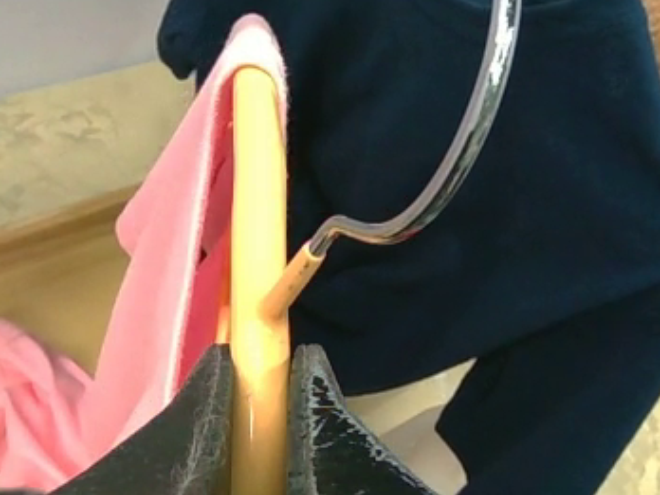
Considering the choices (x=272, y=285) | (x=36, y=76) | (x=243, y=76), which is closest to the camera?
(x=272, y=285)

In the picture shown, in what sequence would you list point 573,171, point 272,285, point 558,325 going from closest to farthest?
1. point 272,285
2. point 573,171
3. point 558,325

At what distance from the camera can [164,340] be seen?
20.7cm

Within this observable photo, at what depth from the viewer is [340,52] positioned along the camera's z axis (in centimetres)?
45.2

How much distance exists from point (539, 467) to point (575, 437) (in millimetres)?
32

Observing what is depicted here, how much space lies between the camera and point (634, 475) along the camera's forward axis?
0.67m

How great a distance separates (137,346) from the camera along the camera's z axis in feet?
0.76

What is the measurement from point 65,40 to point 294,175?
11.36 inches

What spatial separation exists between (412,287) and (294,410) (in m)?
0.36

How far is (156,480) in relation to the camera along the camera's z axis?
0.08m

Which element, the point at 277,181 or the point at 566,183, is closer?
the point at 277,181

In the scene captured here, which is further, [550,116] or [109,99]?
[109,99]

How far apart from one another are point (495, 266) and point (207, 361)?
29.1 cm

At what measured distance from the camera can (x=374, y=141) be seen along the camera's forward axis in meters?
0.46

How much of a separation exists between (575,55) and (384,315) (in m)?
0.24

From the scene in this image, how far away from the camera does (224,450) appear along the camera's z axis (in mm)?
91

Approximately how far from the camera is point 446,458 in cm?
54.0

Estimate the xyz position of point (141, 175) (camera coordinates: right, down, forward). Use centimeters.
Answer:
(-17.9, -6.8, 69.3)

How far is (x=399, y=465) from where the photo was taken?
84 mm

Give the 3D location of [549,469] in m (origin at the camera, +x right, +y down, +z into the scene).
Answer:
(0.117, 0.118, 0.398)

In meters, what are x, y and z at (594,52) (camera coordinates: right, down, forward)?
(0.109, -0.081, 0.305)

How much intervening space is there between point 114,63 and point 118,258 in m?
0.23
